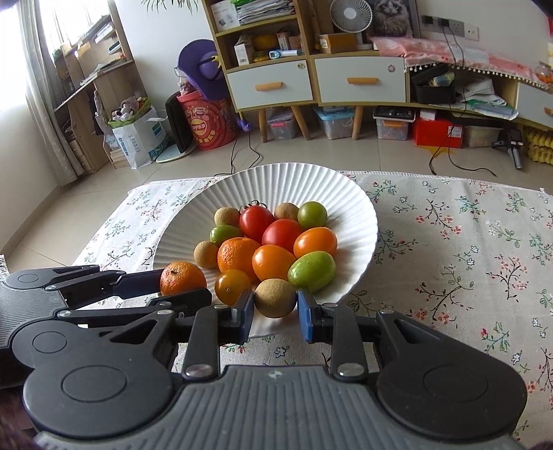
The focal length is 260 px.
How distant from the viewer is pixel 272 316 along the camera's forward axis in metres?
0.14

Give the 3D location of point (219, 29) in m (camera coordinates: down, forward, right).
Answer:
(-0.892, 0.833, -0.239)

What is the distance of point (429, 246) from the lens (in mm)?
221

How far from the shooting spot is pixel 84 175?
1792 millimetres

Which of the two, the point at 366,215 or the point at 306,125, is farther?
the point at 306,125

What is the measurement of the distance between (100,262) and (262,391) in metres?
0.38

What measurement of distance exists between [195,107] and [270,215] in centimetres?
118.0

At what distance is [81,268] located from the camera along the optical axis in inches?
6.25

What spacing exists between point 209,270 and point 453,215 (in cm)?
26.8

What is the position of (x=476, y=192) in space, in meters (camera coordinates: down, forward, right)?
(-0.054, 0.249, 0.256)

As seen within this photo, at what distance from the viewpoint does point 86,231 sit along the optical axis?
1.09 metres

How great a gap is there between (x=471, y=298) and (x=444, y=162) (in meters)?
0.90

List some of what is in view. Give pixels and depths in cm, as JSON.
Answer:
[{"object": "small brown round fruit", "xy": [275, 298], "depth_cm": 13.4}, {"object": "yellow tomato", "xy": [232, 286], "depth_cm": 18.1}, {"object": "green fruit", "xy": [312, 271], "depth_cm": 17.0}, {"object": "floral cloth", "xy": [467, 242], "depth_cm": 21.0}]

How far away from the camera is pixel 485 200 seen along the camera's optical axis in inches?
9.36

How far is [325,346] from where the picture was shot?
0.592 ft

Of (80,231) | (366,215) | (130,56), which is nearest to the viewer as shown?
(366,215)

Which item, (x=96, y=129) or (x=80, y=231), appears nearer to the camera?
(x=80, y=231)

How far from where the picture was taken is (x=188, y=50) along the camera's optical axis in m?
0.95
